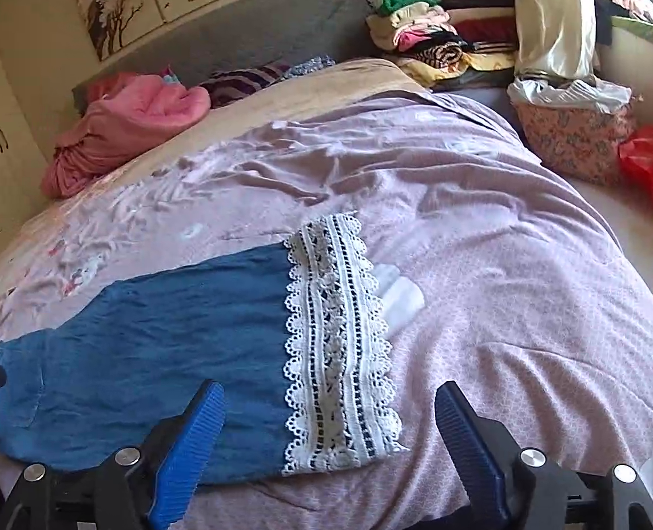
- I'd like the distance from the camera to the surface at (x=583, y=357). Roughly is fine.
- 17 cm.
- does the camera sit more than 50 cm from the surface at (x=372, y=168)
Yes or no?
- no
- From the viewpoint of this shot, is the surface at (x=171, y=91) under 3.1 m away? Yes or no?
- yes
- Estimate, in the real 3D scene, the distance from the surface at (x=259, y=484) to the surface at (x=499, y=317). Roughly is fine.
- roughly 19 cm
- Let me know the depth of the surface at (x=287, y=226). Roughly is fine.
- Estimated at 37 cm.
